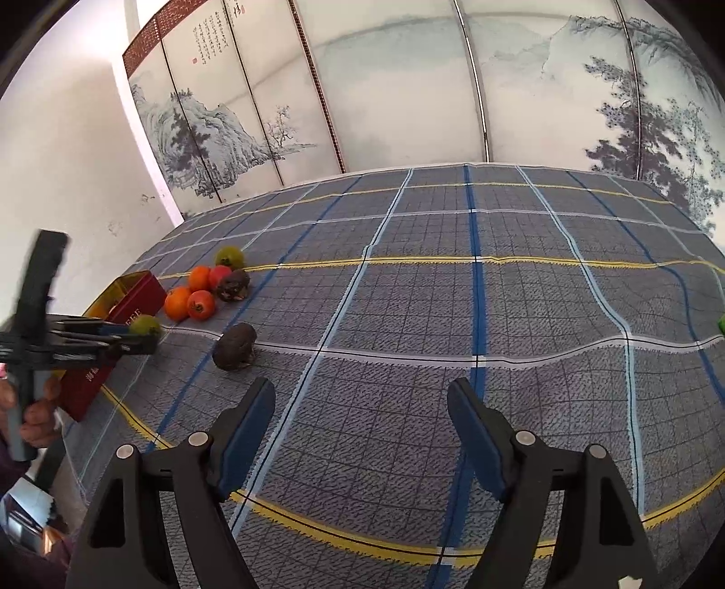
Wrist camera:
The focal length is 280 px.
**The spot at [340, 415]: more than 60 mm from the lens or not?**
yep

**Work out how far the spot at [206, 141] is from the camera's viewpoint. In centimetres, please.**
approx. 115.3 cm

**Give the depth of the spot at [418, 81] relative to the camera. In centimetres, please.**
approx. 60.2 cm

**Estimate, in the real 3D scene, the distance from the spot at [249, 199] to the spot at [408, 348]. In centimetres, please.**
approx. 65.8 cm

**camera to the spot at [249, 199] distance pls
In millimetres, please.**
approx. 655 mm

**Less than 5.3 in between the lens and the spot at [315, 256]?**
nope

